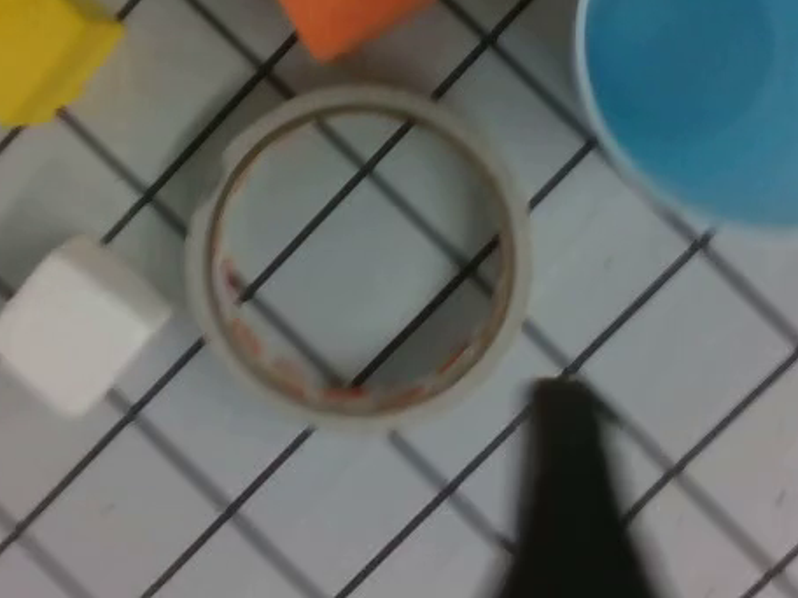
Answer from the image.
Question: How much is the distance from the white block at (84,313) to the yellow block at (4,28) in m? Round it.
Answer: ~0.08 meters

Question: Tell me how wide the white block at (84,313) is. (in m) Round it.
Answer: ~0.04 meters

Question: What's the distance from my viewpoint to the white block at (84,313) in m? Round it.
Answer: ~0.29 meters

